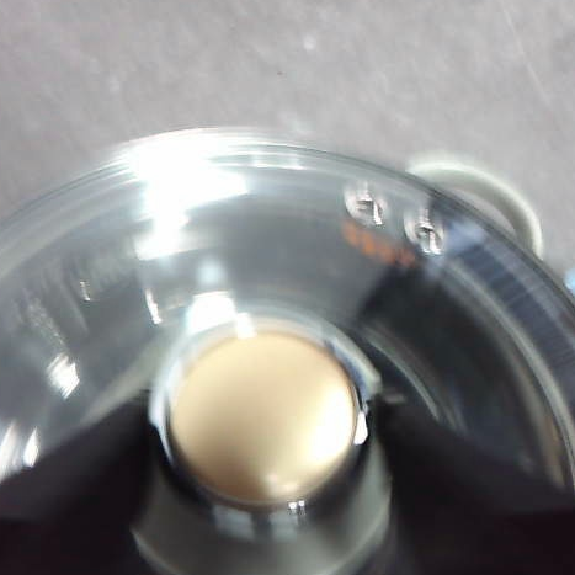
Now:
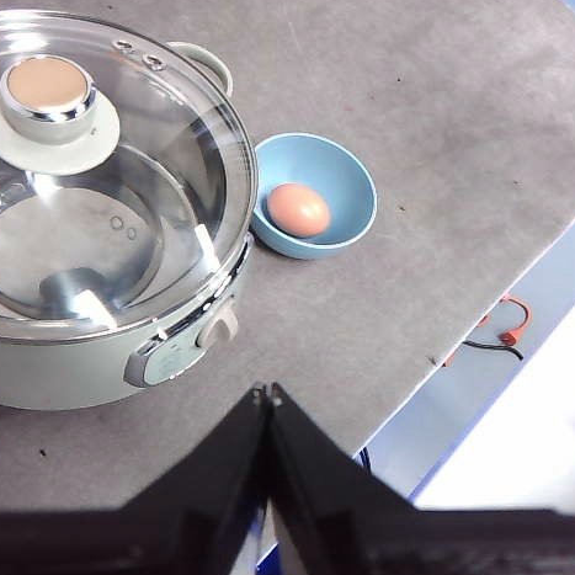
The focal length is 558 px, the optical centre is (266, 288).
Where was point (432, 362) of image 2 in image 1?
out of view
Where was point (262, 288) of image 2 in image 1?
hidden
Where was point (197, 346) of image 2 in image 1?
out of view
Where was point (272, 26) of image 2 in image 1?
[504, 74]
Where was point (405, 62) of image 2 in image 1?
out of view
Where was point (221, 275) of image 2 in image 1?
out of view
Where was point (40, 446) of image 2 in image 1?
out of view
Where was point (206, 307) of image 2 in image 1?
out of view
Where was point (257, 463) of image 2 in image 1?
on the gripper
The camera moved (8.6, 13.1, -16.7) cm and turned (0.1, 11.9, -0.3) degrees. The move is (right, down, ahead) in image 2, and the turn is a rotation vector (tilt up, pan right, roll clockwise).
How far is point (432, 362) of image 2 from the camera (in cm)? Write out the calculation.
In image 1: out of view, so can't triangulate
Estimated depth ≈ 48.2 cm
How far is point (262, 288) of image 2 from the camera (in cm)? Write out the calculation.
In image 1: hidden, so can't triangulate
Estimated depth ≈ 48.1 cm
